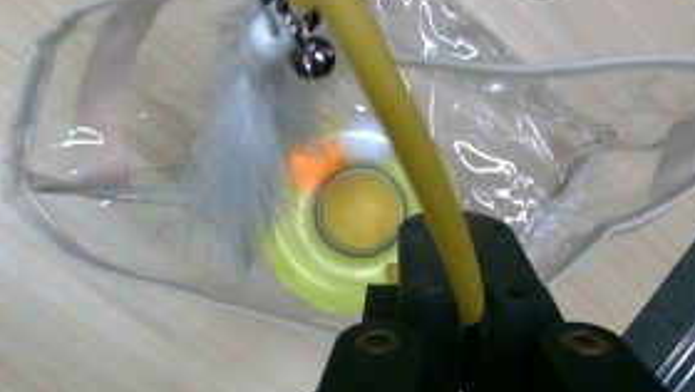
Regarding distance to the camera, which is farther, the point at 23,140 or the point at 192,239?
the point at 192,239

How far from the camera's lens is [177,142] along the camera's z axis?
38.2cm

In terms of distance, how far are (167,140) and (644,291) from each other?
1.278 ft

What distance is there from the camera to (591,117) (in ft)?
1.331

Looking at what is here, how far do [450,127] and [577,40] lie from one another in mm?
122

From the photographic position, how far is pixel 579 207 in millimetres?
397

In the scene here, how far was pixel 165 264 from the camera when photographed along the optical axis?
0.387 m

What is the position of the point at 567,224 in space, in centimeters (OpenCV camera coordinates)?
(17.1, 2.2, 40.2)

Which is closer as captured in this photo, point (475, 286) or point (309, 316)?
point (475, 286)

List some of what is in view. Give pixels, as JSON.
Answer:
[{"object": "grey feather", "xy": [237, 162]}]

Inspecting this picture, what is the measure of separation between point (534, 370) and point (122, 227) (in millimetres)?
359

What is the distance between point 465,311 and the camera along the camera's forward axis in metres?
0.080

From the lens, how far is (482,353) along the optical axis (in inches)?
3.08

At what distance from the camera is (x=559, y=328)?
72 mm

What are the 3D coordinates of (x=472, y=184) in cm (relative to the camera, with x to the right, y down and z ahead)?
(9.6, -0.8, 40.5)

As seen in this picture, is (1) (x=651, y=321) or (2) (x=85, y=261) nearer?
(2) (x=85, y=261)

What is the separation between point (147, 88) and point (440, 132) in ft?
0.670

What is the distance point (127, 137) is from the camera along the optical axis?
1.246 feet
